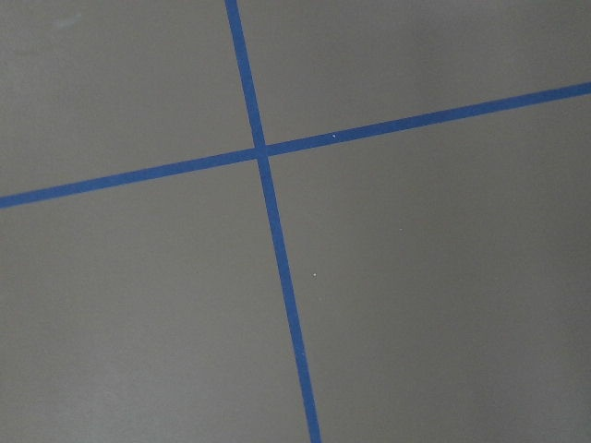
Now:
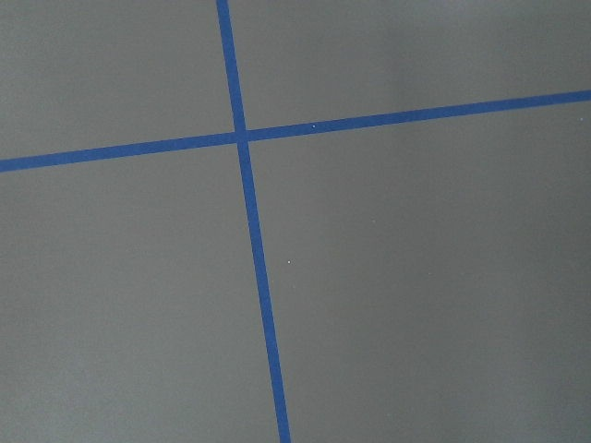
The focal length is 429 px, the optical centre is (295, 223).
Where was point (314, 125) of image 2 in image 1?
[334, 134]
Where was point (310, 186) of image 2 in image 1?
[333, 197]
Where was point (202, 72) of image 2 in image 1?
[219, 89]
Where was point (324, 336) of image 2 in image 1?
[354, 348]
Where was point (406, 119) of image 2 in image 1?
[431, 122]
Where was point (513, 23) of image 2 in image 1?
[544, 11]
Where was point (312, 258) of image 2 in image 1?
[339, 270]
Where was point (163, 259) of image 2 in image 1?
[191, 277]
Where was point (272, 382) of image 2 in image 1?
[304, 394]
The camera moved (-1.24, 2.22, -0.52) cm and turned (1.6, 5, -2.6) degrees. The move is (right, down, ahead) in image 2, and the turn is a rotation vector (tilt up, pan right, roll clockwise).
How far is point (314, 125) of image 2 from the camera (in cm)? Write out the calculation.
In image 1: (334, 134)
Lens distortion: small
Without the rotation = (334, 134) rotated by (-1.6, -5, 2.6) degrees = (300, 148)
Disparity in y = 148 − 125 = 23 px
Pixels from centre = 148 − 223 = -75 px
Depth = (focal length × move down − pixels from centre × move ahead) / disparity = (429 × 2.22 − (-75) × (-0.52)) / 23 = (952.38 − 39) / 23 = 913.38 / 23 = 39.7 cm
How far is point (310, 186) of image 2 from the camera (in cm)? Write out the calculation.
In image 1: (333, 197)
Lens distortion: small
Without the rotation = (333, 197) rotated by (-1.6, -5, 2.6) degrees = (296, 210)
Disparity in y = 210 − 186 = 24 px
Pixels from centre = 210 − 223 = -13 px
Depth = (focal length × move down − pixels from centre × move ahead) / disparity = (429 × 2.22 − (-13) × (-0.52)) / 24 = (952.38 − 6.76) / 24 = 945.62 / 24 = 39.4 cm
